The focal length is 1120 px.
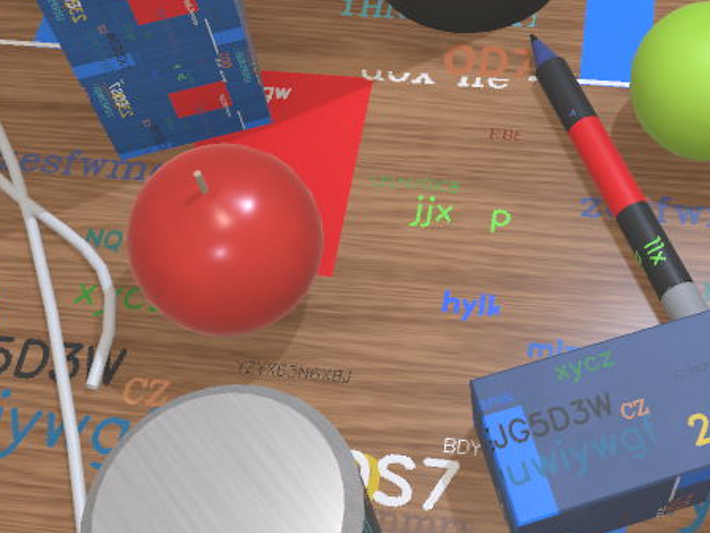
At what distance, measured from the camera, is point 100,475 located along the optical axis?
271 millimetres

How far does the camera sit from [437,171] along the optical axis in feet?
1.466

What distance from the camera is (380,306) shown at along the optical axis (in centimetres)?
42.0

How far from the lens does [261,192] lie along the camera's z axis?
380mm

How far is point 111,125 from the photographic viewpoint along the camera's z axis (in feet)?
1.472

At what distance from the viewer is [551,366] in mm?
357

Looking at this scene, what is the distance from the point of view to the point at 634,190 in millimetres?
415

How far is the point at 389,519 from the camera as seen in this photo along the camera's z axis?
1.244 feet

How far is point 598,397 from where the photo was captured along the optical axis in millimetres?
350
